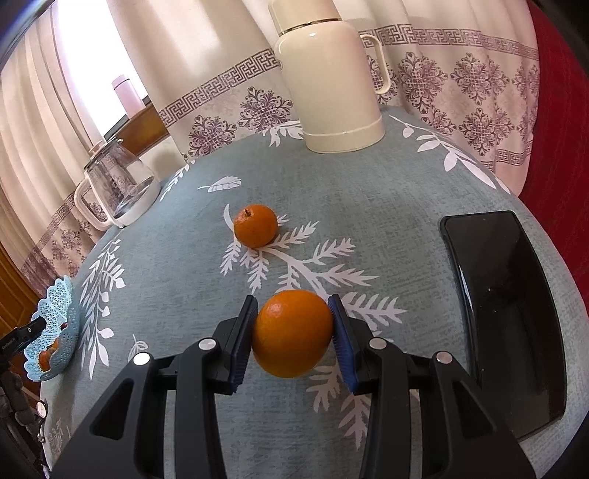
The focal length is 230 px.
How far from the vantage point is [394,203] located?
0.594 feet

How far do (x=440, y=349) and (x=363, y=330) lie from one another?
5.7cm

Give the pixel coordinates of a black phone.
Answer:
[507, 316]

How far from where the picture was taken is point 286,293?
0.10m

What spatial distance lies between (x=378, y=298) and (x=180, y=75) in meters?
0.60

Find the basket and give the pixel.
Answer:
(55, 324)

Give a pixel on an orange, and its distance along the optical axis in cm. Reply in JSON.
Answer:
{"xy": [292, 333], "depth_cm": 8.9}

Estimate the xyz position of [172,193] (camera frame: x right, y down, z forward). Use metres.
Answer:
(-0.249, -0.102, 0.411)

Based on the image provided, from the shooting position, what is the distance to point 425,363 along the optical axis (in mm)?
66

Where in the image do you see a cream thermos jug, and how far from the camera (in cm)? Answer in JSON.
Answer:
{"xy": [331, 81], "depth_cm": 22.0}

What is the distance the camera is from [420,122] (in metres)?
0.28

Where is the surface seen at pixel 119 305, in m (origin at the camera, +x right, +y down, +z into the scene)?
(-0.226, 0.082, 0.223)

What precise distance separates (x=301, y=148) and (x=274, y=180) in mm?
96

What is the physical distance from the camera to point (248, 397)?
11.3 centimetres

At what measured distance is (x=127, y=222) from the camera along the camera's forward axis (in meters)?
0.42

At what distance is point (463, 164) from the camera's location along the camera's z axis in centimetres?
17.4

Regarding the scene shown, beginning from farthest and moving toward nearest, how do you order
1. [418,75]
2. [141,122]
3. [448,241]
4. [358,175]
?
1. [141,122]
2. [418,75]
3. [358,175]
4. [448,241]

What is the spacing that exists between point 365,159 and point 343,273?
160 mm

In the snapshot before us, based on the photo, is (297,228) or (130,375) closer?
(130,375)

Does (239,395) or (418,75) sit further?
(418,75)

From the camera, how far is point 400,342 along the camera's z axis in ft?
0.35
